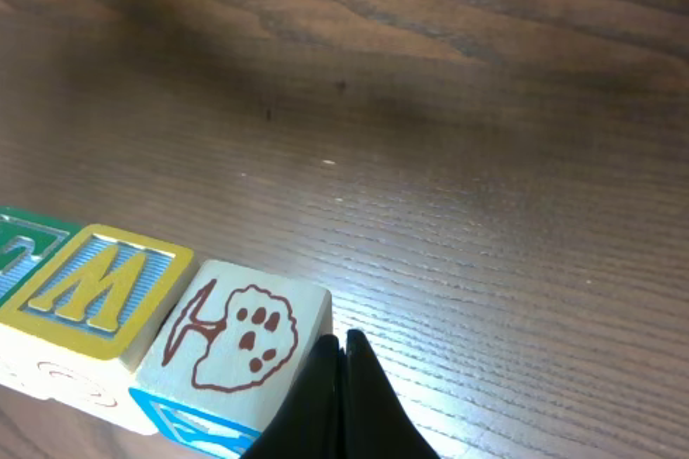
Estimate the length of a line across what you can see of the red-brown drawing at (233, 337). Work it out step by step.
Actual span ≈ 2.2 cm
Endpoints: (210, 389), (256, 287)
Apparent span = √((256 - 210)² + (389 - 287)²) = 112 px
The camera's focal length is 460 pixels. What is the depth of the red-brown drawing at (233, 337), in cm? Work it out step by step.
Distance = focal length · actual span / apparent span = 460 · 2.2 / 112 = 9.0 cm
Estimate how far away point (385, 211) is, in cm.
20.0
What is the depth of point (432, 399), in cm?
19.5
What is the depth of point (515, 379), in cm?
18.5
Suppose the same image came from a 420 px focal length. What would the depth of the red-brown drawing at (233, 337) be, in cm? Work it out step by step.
Distance = focal length · actual span / apparent span = 420 · 2.2 / 112 = 8.3 cm
